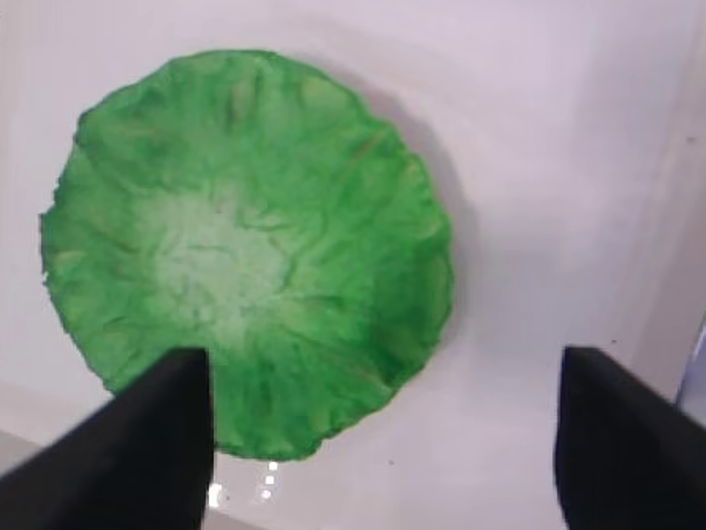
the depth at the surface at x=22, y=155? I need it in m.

Around 0.262 metres

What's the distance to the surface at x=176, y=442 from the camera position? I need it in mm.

Around 105 millimetres

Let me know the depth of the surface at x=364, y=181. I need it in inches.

Around 8.4 inches

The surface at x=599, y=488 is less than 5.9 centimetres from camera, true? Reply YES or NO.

NO

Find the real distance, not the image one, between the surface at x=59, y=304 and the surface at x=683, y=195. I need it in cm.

Around 18.6 centimetres

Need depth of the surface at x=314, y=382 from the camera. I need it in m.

Around 0.223 metres

